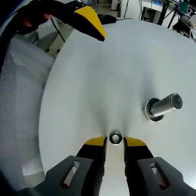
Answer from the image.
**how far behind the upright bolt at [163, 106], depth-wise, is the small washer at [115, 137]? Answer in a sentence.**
The depth gap between the upright bolt at [163, 106] and the farther small washer at [115, 137] is 44 mm.

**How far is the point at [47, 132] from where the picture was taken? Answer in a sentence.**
Looking through the camera, the point at [47, 132] is about 140 mm away.

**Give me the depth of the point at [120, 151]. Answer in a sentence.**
The camera sees the point at [120, 151] at a depth of 111 mm.

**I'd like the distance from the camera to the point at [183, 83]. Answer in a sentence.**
From the viewpoint of this photo, the point at [183, 83] is 123 mm away.

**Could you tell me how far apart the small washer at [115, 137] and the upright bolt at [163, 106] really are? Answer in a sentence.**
distance from the small washer at [115, 137] to the upright bolt at [163, 106] is roughly 81 mm

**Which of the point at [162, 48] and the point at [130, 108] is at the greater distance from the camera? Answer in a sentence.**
Comparing how far the point at [162, 48] and the point at [130, 108] are from the camera, the farther is the point at [162, 48].

